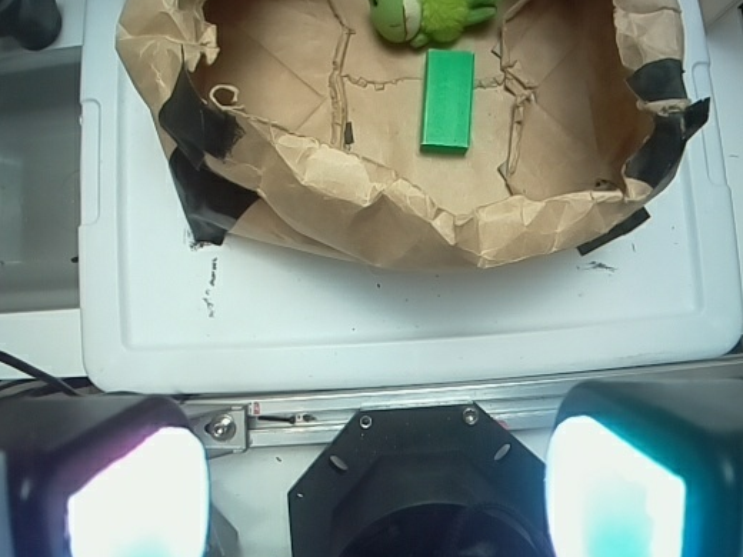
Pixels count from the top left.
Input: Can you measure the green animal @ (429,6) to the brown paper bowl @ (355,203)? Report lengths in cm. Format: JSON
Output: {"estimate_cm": 15.5}
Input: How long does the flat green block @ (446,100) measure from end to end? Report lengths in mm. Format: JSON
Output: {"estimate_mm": 63}
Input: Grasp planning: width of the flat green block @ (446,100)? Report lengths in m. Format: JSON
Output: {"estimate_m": 0.029}
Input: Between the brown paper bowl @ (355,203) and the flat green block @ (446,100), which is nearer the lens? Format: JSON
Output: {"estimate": "brown paper bowl"}
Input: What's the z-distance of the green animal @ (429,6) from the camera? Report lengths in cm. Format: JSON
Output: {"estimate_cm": 26.9}
